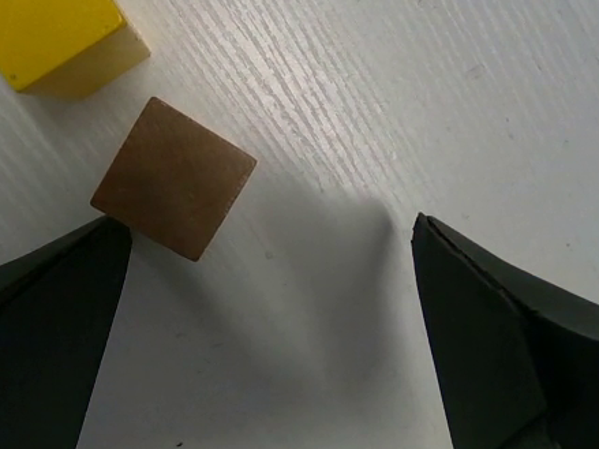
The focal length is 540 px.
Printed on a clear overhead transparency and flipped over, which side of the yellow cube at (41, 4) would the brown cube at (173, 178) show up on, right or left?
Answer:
Left.
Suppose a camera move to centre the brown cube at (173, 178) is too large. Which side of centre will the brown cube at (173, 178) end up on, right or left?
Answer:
Right.
